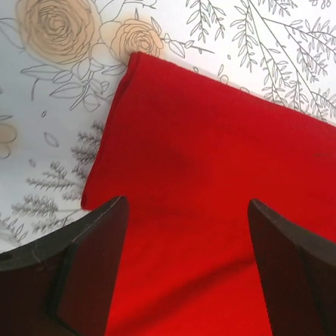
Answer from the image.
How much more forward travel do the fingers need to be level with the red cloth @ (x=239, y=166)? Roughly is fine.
Looks like 5 cm.
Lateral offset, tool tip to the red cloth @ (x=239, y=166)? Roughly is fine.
Probably 4 cm to the right.
